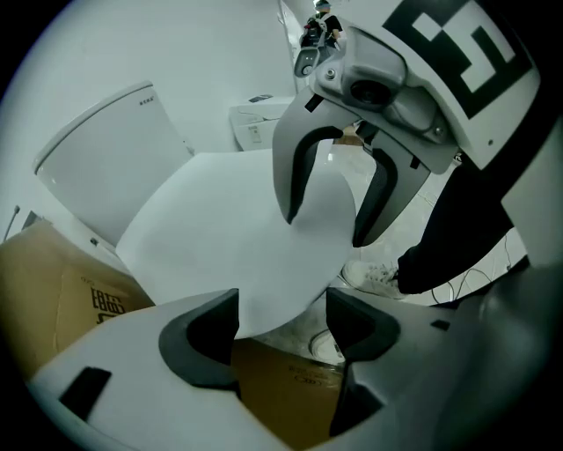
Input: Find the distance between the surface at (198, 218) and the camera. A rough figure will do. Tell me briefly.
Output: 146 mm or so.
Input: Along the viewing direction, how far away is the surface at (240, 178)? A rough figure will do. Answer in a sentence.
Output: The surface at (240, 178) sits about 168 mm away.
Input: ok so the surface at (391, 140) and the surface at (385, 246), which one is further away from the camera in this shot
Answer in a sentence.
Output: That would be the surface at (385, 246).
Input: nearer the camera? the surface at (197, 166) or the surface at (204, 278)
Tell me briefly.
Output: Should be the surface at (204, 278).
Input: How much distance separates the camera from the surface at (234, 215)? A rough figure will do. Tell me briefly.
Output: 145 mm.
Input: If I drew a straight line from the surface at (197, 166) to the surface at (204, 278), how long would it be? A rough figure will do. Answer in a sentence.
Output: It's about 278 mm.
